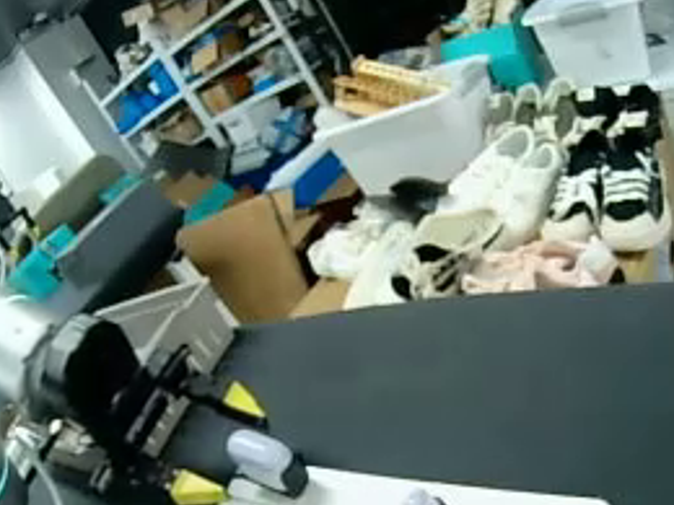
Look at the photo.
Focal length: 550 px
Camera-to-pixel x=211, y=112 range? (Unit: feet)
approx. 13.8 feet
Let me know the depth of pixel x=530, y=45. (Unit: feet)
approx. 4.6 feet
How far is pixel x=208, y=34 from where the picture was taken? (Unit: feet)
approx. 12.3 feet
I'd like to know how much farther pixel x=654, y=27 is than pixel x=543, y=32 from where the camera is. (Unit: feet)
approx. 4.2 feet
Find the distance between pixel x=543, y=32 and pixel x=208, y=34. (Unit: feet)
approx. 10.2 feet
